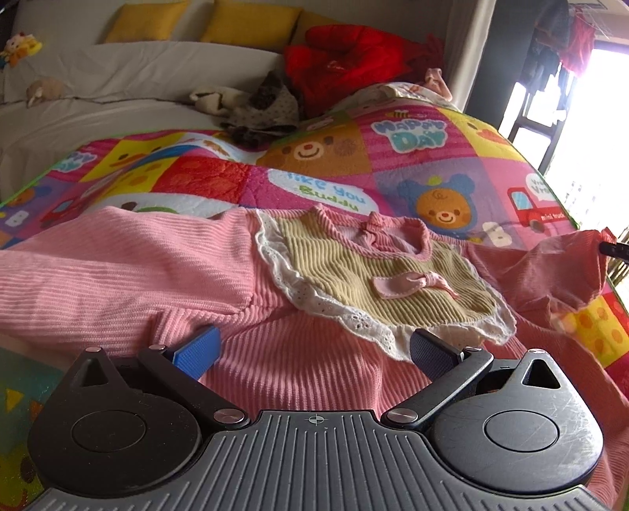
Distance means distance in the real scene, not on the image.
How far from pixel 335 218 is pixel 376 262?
69mm

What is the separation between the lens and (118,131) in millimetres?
590

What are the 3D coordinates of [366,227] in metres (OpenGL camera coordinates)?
(0.052, 0.034, -0.294)

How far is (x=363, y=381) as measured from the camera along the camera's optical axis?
134 millimetres

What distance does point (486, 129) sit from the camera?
0.496m

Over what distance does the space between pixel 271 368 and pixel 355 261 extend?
0.409ft

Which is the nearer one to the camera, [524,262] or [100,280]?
[100,280]

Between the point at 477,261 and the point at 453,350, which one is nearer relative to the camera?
the point at 453,350

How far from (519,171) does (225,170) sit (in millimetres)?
473

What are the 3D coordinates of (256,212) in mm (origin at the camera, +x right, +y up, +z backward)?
(-50, 42, -247)

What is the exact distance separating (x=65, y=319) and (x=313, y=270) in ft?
0.534

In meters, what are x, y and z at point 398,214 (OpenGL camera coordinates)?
(0.113, 0.063, -0.387)

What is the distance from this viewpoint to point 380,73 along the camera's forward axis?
79.1 centimetres

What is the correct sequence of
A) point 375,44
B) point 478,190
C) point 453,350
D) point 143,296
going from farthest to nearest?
point 375,44 > point 478,190 > point 143,296 > point 453,350

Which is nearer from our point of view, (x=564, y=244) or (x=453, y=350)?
(x=453, y=350)

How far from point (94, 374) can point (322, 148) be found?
476mm

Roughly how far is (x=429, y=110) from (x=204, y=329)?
0.593 metres

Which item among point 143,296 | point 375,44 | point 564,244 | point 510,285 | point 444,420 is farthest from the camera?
point 375,44

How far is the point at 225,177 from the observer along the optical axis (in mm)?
297

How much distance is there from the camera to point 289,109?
766 mm

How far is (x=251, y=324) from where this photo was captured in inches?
6.08

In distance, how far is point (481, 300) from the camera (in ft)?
0.737

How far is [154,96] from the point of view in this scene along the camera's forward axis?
906 mm
